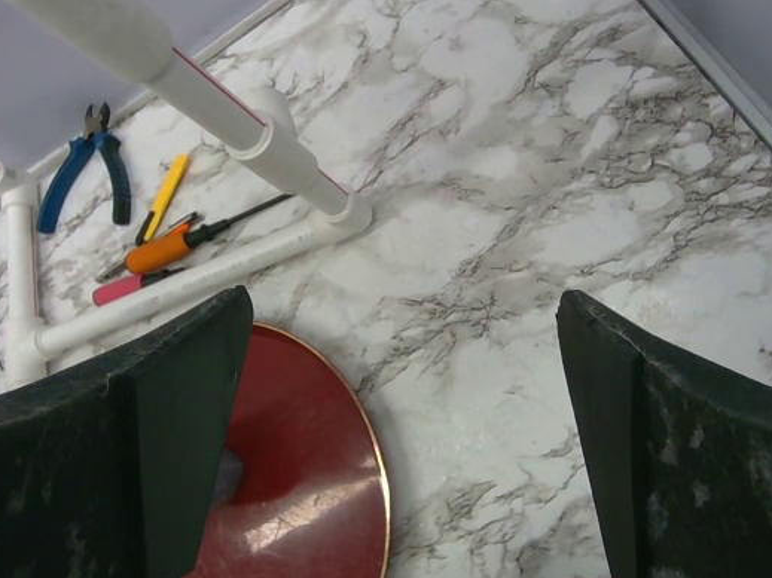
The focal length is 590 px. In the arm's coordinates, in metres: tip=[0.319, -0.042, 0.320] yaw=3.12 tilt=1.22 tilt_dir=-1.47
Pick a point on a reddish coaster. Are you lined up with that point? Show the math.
Reddish coaster: pixel (305, 517)
Where the gripper would land if it went straight down: (553, 383)
Gap right in the picture ≈ -0.197 m
Gap up in the picture ≈ -0.096 m
Picture right, in the arm's axes = (cos(yaw), sin(yaw)) = (cos(3.12), sin(3.12)) = (-1.000, 0.022)
Picture up, in the arm's axes = (-sin(yaw), cos(yaw)) = (-0.022, -1.000)
Move = gap right × picture right + gap up × picture up = -0.197 × (-1.000, 0.022) + (-0.096) × (-0.022, -1.000) = (0.199, 0.092) m
New position = tip + move = (0.319, -0.042) + (0.199, 0.092) = (0.518, 0.050) m
Distance to move = √(0.199² + 0.092²) = 0.219 m
Lined up (within 0.02 m)? 0.219 ≥ 0.02, so no
